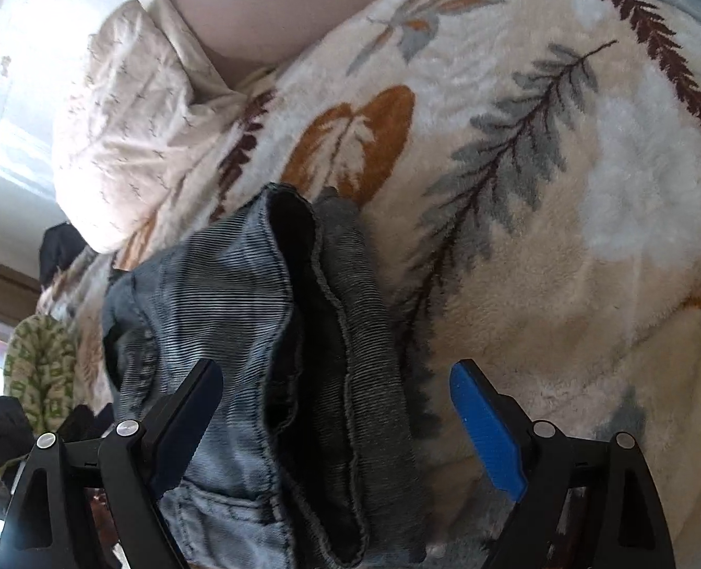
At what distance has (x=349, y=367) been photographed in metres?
0.125

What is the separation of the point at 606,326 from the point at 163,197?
1.526 feet

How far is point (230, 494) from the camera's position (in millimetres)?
94

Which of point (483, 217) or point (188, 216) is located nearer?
point (483, 217)

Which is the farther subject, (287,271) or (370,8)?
(370,8)

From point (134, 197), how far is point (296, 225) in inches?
13.99

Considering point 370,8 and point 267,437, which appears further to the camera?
point 370,8

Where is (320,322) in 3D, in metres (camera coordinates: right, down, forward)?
(-0.013, 0.016, 0.138)

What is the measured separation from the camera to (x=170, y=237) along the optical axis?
31.6 cm

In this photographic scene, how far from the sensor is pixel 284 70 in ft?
1.062

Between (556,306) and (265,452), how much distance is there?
0.118m

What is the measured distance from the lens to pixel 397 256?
0.518 feet

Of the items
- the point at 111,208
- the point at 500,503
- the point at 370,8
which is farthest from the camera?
the point at 111,208

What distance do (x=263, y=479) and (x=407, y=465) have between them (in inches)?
2.07

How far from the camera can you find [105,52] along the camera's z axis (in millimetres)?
268

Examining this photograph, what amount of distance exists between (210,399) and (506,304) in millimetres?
118

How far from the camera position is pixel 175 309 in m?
0.131

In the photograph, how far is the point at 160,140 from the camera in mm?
305

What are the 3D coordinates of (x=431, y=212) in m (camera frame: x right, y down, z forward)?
(0.041, -0.036, 0.155)

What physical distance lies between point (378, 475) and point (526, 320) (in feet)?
0.266

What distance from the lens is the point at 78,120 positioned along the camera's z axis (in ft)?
1.029

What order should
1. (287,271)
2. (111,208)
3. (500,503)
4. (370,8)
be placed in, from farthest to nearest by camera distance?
(111,208)
(370,8)
(287,271)
(500,503)

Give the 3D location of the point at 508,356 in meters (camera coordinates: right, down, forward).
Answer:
(0.062, 0.029, 0.113)
